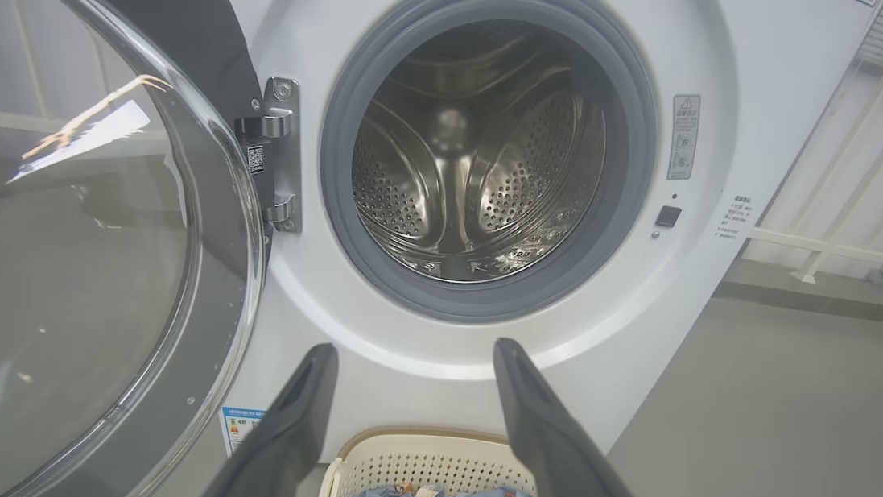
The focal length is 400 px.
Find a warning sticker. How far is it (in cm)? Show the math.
Pixel: (686, 101)
Endpoints: (680, 179), (687, 95)
Size in pixels = √((687 − 680)² + (179 − 95)²) = 84 px
Real size ≈ 7.9 cm
Depth = focal length × real size ÷ size in pixels = 400 × 7.9 ÷ 84 = 37.6 cm
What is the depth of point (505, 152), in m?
0.69
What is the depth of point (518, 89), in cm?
62.9
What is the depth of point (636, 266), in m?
0.45
